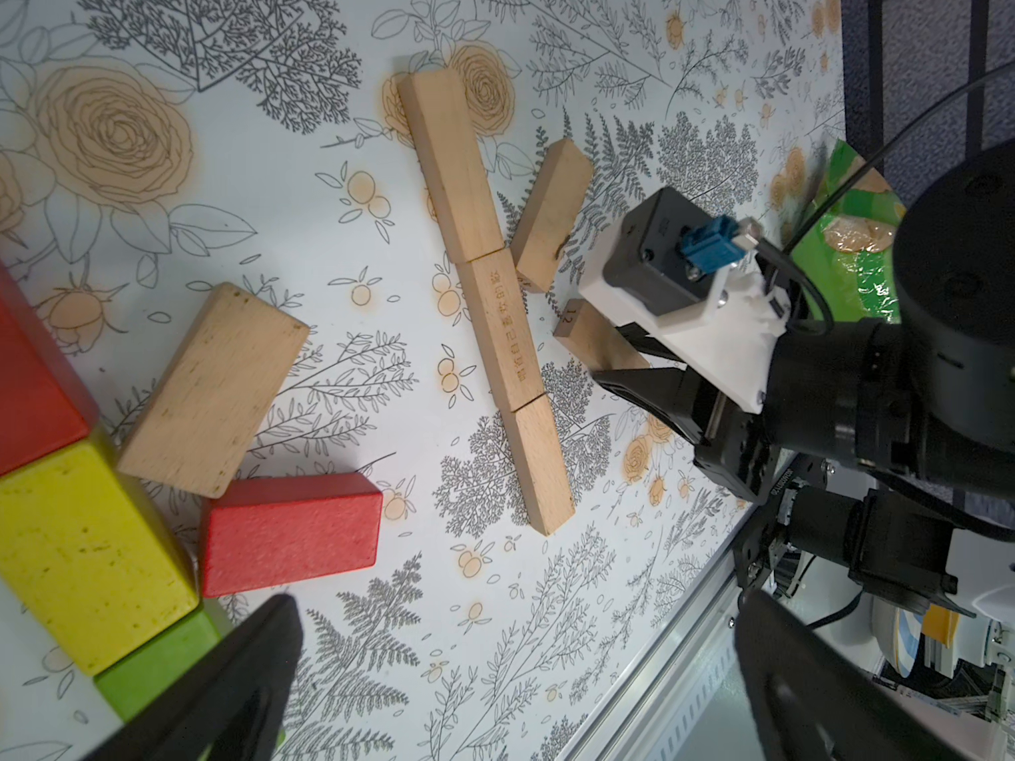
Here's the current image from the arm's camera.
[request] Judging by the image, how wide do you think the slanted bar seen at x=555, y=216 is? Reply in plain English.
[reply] It measures about 2.9 centimeters.
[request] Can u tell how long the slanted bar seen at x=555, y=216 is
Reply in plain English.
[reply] Estimated 7.8 centimeters.
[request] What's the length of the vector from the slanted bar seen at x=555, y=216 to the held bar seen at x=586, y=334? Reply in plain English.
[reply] Looks like 6.6 centimeters.
